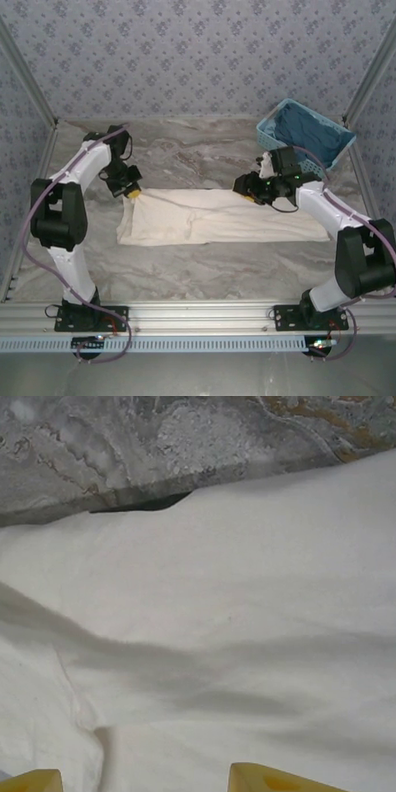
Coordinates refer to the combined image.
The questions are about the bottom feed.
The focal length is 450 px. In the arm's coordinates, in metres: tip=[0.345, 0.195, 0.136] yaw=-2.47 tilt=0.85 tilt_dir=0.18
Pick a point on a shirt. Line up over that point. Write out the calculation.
Shirt: at (266, 638)
Where the gripper would land: (358, 686)
Gap right in the image ≈ -0.040 m
Gap up in the image ≈ 0.016 m
Image right, in the arm's axes = (cos(yaw), sin(yaw)) = (cos(-2.47), sin(-2.47)) = (-0.783, -0.622)
Image up, in the arm's axes = (-sin(yaw), cos(yaw)) = (0.622, -0.783)
Move = gap right * image right + gap up * image up = -0.040 * (-0.783, -0.622) + 0.016 * (0.622, -0.783) = (0.041, 0.012) m
Goal = tip + move = (0.345, 0.195) + (0.041, 0.012) = (0.386, 0.207) m
Length of the move = sqrt(0.041^2 + 0.012^2) = 0.043 m
Lined up already (within 0.02 m)? 0.043 >= 0.02, so no
